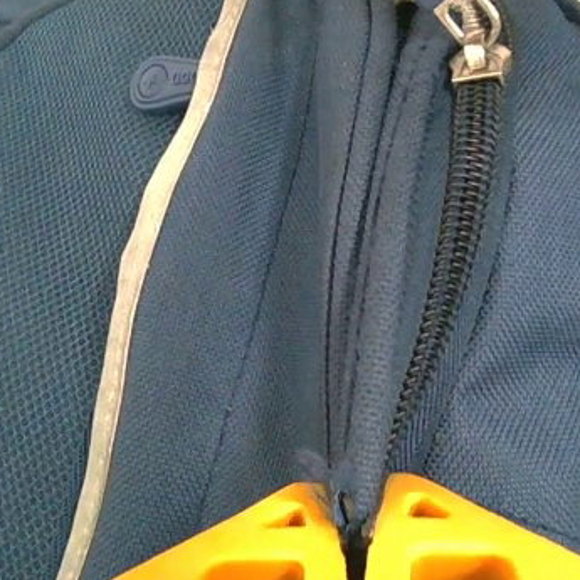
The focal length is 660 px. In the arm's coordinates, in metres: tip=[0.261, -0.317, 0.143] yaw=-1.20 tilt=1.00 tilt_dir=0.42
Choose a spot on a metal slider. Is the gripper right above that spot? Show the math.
Metal slider: pixel (474, 34)
Spot straight below the gripper: (351, 512)
Gap right in the image ≈ 0.023 m
Gap up in the image ≈ 0.073 m
Image right, in the arm's axes = (cos(yaw), sin(yaw)) = (cos(-1.20), sin(-1.20)) = (0.362, -0.932)
Image up, in the arm's axes = (-sin(yaw), cos(yaw)) = (0.932, 0.362)
Move = gap right * image right + gap up * image up = 0.023 * (0.362, -0.932) + 0.073 * (0.932, 0.362) = (0.076, 0.005) m
Goal = tip + move = (0.261, -0.317) + (0.076, 0.005) = (0.337, -0.312) m
Distance to move = sqrt(0.076^2 + 0.005^2) = 0.076 m
Lined up (within 0.02 m)? 0.076 >= 0.02, so no
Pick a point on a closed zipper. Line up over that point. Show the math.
Closed zipper: pixel (464, 210)
Spot straight below the gripper: (351, 512)
Gap right in the image ≈ 0.019 m
Gap up in the image ≈ 0.043 m
Image right, in the arm's axes = (cos(yaw), sin(yaw)) = (cos(-1.20), sin(-1.20)) = (0.362, -0.932)
Image up, in the arm's axes = (-sin(yaw), cos(yaw)) = (0.932, 0.362)
Move = gap right * image right + gap up * image up = 0.019 * (0.362, -0.932) + 0.043 * (0.932, 0.362) = (0.047, -0.002) m
Goal = tip + move = (0.261, -0.317) + (0.047, -0.002) = (0.308, -0.319) m
Distance to move = sqrt(0.047^2 + (-0.002)^2) = 0.047 m
Lined up to begin with (within 0.02 m)? 0.047 >= 0.02, so no
